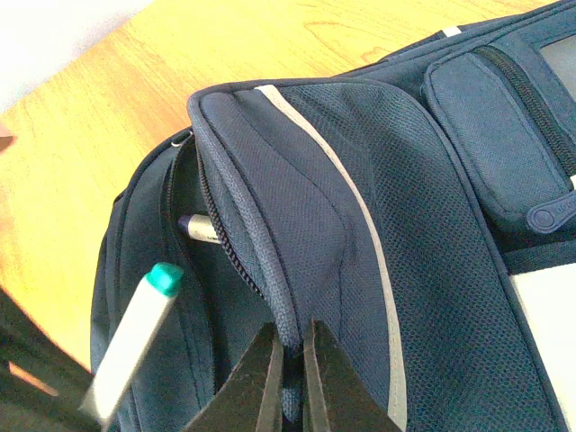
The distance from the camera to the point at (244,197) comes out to 0.100 m.
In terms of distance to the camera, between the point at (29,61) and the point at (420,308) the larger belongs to the point at (29,61).
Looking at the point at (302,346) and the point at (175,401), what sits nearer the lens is the point at (302,346).
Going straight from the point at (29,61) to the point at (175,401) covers 0.660 m.
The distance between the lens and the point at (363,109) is 0.186 m.
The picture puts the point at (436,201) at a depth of 0.167 m.
